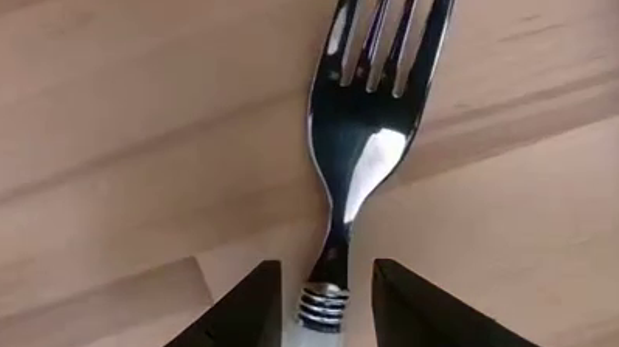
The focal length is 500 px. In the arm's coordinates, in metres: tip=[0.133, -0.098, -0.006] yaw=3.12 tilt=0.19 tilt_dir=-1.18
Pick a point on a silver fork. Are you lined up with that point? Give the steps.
Silver fork: at (366, 106)
Going straight down, the gripper lands at: (332, 270)
Offset right in the image: about 0.006 m
Offset up in the image: about 0.036 m
Image right, in the arm's axes = (cos(yaw), sin(yaw)) = (cos(3.12), sin(3.12)) = (-1.000, 0.022)
Image up, in the arm's axes = (-sin(yaw), cos(yaw)) = (-0.022, -1.000)
Move = offset right * image right + offset up * image up = 0.006 * (-1.000, 0.022) + 0.036 * (-0.022, -1.000) = (-0.007, -0.036) m
Goal = tip + move = (0.133, -0.098) + (-0.007, -0.036) = (0.126, -0.134) m
Length of the move = sqrt((-0.007)^2 + (-0.036)^2) = 0.037 m
Lined up (within 0.02 m)? 0.037 >= 0.02, so no
